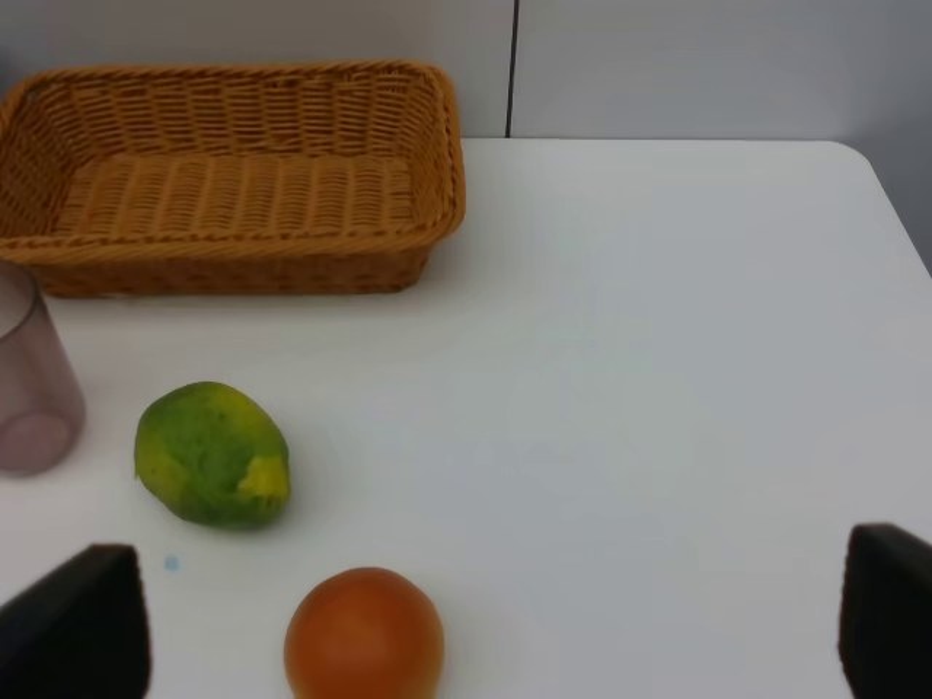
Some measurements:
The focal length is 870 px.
From where the picture was taken, the tan basket is about 617 millimetres away.
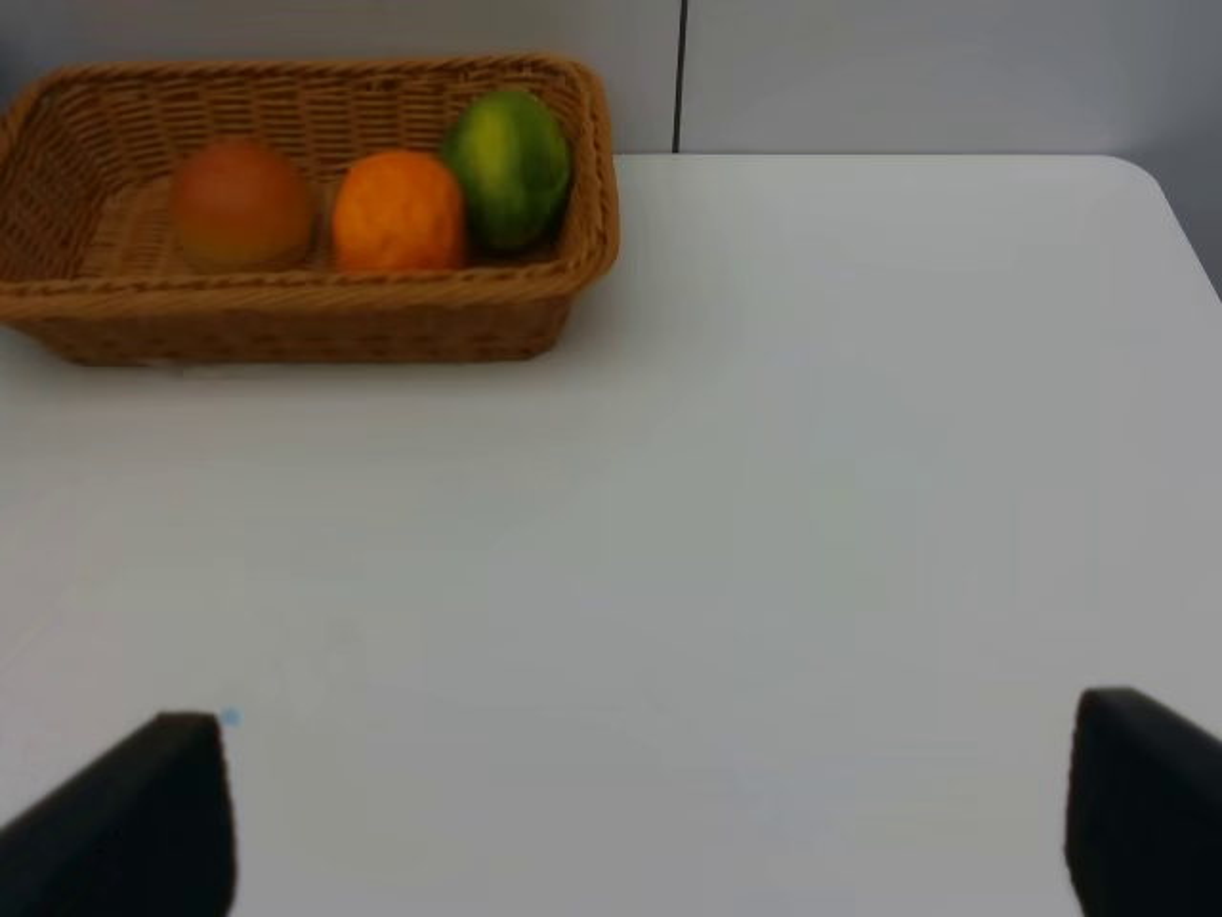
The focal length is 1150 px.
From where the picture was taken, the orange at (396, 220) is about 493 millimetres away.
